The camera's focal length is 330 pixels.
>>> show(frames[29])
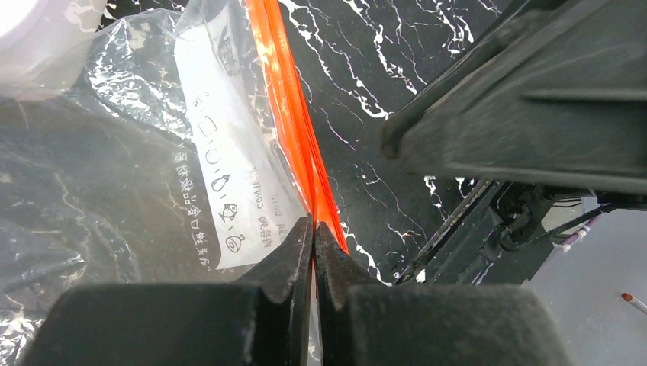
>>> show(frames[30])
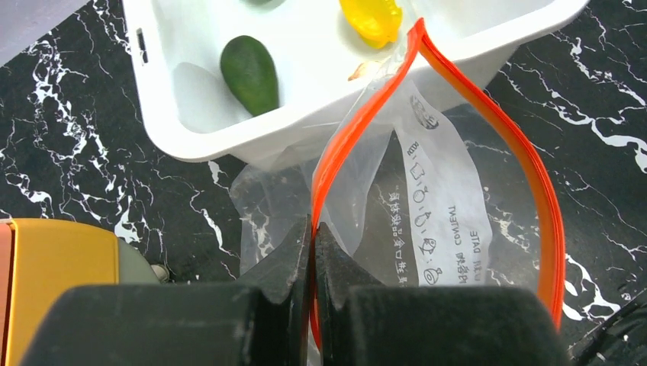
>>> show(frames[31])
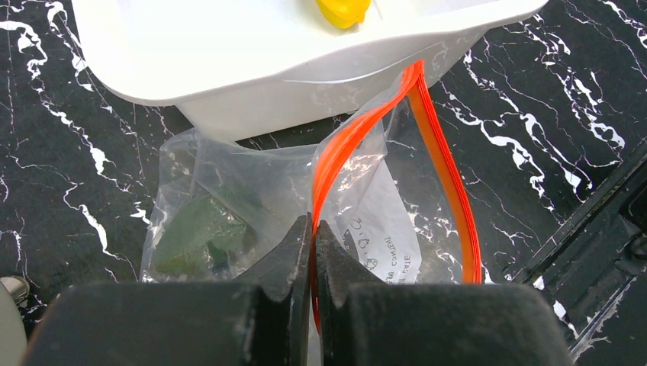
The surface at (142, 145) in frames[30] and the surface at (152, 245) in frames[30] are 0.13 m apart.
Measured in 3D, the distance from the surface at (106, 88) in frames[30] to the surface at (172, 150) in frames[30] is 0.30 m.
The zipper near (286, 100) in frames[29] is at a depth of 0.14 m.
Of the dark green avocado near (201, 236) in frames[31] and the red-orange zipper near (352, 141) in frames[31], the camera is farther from the dark green avocado.
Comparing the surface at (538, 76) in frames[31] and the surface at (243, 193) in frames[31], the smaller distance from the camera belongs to the surface at (243, 193) in frames[31].
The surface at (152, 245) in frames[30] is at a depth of 0.37 m.
